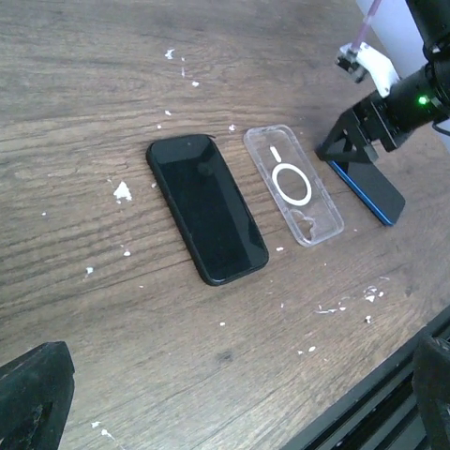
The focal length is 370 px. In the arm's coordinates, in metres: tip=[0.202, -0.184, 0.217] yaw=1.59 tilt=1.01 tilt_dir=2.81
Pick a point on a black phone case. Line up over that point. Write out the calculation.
Black phone case: pixel (203, 274)
Spot straight below the gripper: (103, 398)
Offset right in the image ≈ 0.070 m
Offset up in the image ≈ 0.103 m
Image right, in the arm's axes = (cos(yaw), sin(yaw)) = (cos(1.59), sin(1.59)) = (-0.019, 1.000)
Image up, in the arm's axes = (-sin(yaw), cos(yaw)) = (-1.000, -0.019)
Move = offset right · image right + offset up · image up = 0.070 · (-0.019, 1.000) + 0.103 · (-1.000, -0.019) = (-0.104, 0.068) m
Goal = tip + move = (0.202, -0.184) + (-0.104, 0.068) = (0.098, -0.116) m
Length of the move = √((-0.104)² + 0.068²) = 0.124 m
Lined up before the move (within 0.02 m)? 0.124 ≥ 0.02, so no
